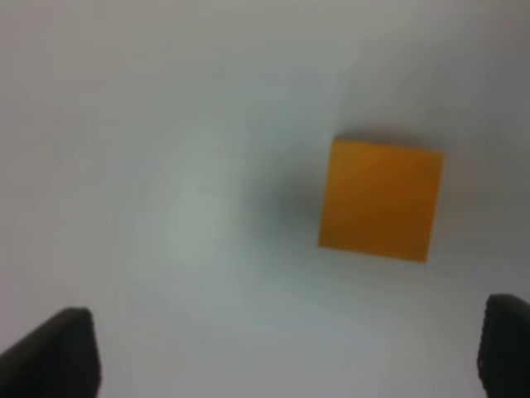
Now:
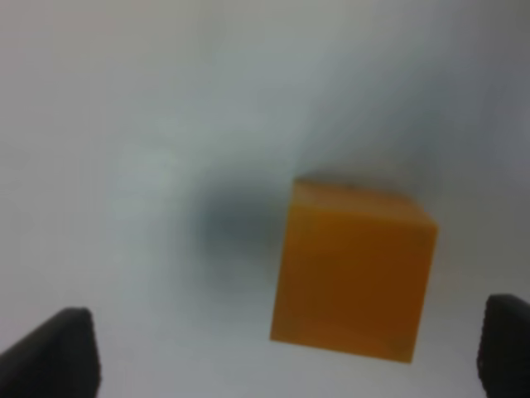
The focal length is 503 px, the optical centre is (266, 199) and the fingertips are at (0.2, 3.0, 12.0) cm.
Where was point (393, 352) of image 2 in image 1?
[411, 254]
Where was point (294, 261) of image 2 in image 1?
[336, 185]
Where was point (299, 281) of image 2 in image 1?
[339, 200]
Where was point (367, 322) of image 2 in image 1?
[391, 231]
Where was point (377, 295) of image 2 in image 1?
[398, 209]
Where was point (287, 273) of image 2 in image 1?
[331, 194]
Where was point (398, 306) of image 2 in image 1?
[414, 217]
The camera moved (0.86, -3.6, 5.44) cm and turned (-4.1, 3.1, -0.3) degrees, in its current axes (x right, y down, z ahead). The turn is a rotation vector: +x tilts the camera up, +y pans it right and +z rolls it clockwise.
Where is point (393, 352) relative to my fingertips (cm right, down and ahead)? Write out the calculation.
In image 1: (411, 254)
Lens distortion: small
With the camera's turn undone = (411, 254) rotated by (4.1, -3.1, 0.3) degrees = (381, 218)
Shift in y = 218 - 352 = -134 px
Pixels from centre = 218 - 199 = 19 px
Depth = (focal length * move down - pixels from centre * move ahead) / shift = (503 * (-3.6) - 19 * 5.44) / (-134) = (-1810.8 - 103.36) / (-134) = -1914.16 / (-134) = 14.3 cm
Right of the camera = (x - centre x) * depth / focal length = (393 - 266) * 14.3 / 503 = 3.6 cm
Down from the camera = (y - centre y) * depth / focal length = (352 - 199) * 14.3 / 503 = 4.3 cm
Offset = (right, down, depth) - fingertips = (3.6, 4.3, 14.3) - (0.2, 3.0, 12.0) = (3.4, 1.3, 2.3) cm
Is that point where the fingertips would close? no
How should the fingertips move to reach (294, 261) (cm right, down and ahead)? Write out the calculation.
In image 1: (336, 185)
Lens distortion: small
With the camera's turn undone = (336, 185) rotated by (4.1, -3.1, 0.3) degrees = (309, 149)
Shift in y = 149 - 261 = -112 px
Pixels from centre = 149 - 199 = -50 px
Depth = (focal length * move down - pixels from centre * move ahead) / shift = (503 * (-3.6) - (-50) * 5.44) / (-112) = (-1810.8 - (-272)) / (-112) = -1538.8 / (-112) = 13.7 cm
Right of the camera = (x - centre x) * depth / focal length = (294 - 266) * 13.7 / 503 = 0.8 cm
Down from the camera = (y - centre y) * depth / focal length = (261 - 199) * 13.7 / 503 = 1.7 cm
Offset = (right, down, depth) - fingertips = (0.8, 1.7, 13.7) - (0.2, 3.0, 12.0) = (0.6, -1.3, 1.7) cm
Is that point where the fingertips would close? no
